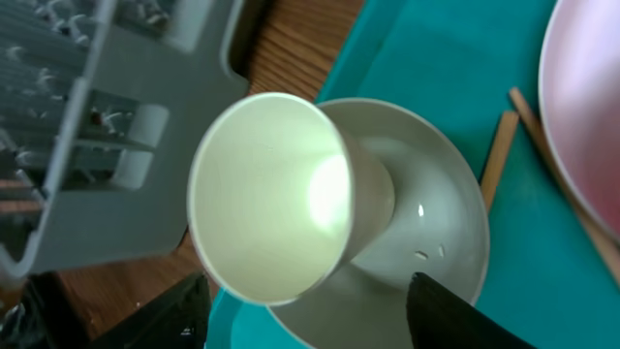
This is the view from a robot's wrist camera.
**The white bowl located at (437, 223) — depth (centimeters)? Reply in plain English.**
Relative to the camera, the white bowl located at (437, 223) sits at a depth of 16.7 cm.

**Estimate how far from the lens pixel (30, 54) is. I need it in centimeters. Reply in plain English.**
The camera is separated from pixel (30, 54) by 33.9 cm.

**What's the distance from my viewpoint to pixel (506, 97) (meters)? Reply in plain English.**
Seen from the camera, pixel (506, 97) lies at a depth of 0.157 m.

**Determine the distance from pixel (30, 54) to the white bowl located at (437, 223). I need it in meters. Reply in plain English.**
The actual distance between pixel (30, 54) and the white bowl located at (437, 223) is close to 0.437 m.

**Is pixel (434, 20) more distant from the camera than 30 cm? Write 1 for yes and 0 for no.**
0

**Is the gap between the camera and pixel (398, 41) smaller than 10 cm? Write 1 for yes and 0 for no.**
0

